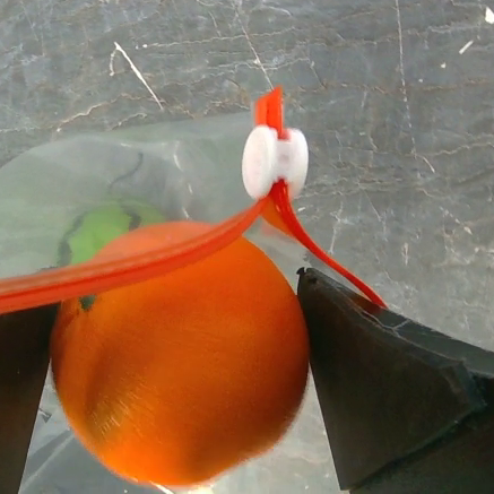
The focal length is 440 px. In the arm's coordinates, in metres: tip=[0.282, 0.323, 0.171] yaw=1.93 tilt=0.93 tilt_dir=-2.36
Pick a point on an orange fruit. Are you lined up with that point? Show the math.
Orange fruit: at (181, 366)
Where the gripper would land if lowered straight down: (177, 273)
Offset right in the picture ≈ 0.022 m
Offset up in the picture ≈ -0.015 m
Picture right, in the arm's axes = (cos(yaw), sin(yaw)) = (cos(1.93), sin(1.93)) = (-0.352, 0.936)
Picture up, in the arm's axes = (-sin(yaw), cos(yaw)) = (-0.936, -0.352)
Move = offset right · picture right + offset up · picture up = 0.022 · (-0.352, 0.936) + (-0.015) · (-0.936, -0.352) = (0.006, 0.026) m
Target = tip + move = (0.282, 0.323) + (0.006, 0.026) = (0.288, 0.349) m
Length of the move = √(0.006² + 0.026²) = 0.027 m
Lined up (within 0.02 m)? 0.027 ≥ 0.02, so no
